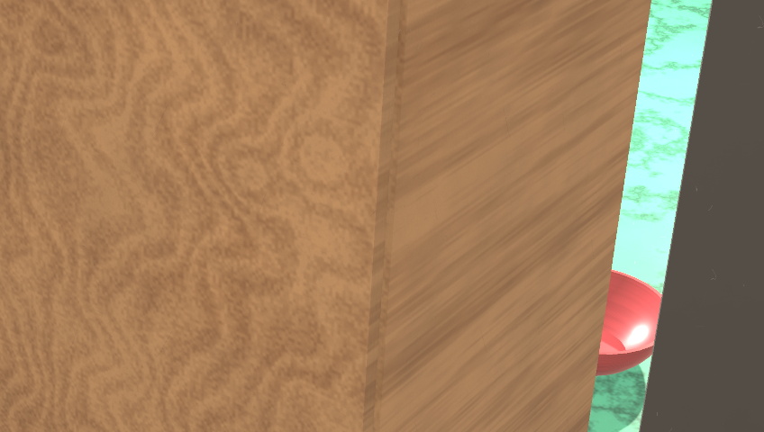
Length of the straight line joining the surface at (x=46, y=405) and the surface at (x=707, y=192)? I need it in inches. Round it.
14 inches.
Hey, which is nearer the camera, the surface at (x=95, y=95) or the surface at (x=46, y=405)?
The surface at (x=95, y=95).
i need the depth for the surface at (x=222, y=401)
I need it in inches. Round it.
28 inches.
What's the z-distance of the surface at (x=707, y=192) from the camera? I need it in inches. Round it.
28 inches.
How much depth separates the surface at (x=397, y=247) from the surface at (x=31, y=382)? I need it in inches. Round it.
6 inches.
